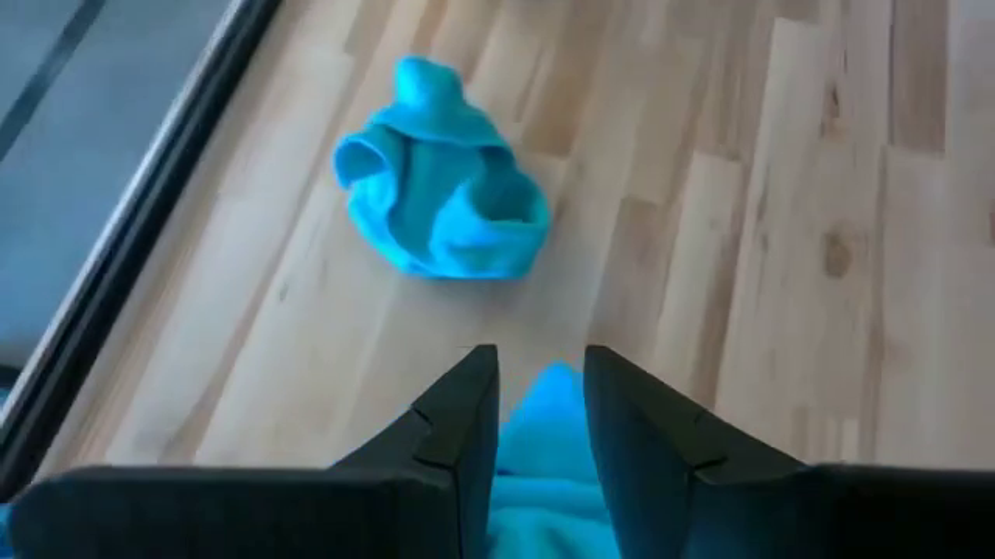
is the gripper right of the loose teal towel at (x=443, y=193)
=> yes
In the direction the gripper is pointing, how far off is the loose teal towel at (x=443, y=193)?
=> 218 mm ahead.
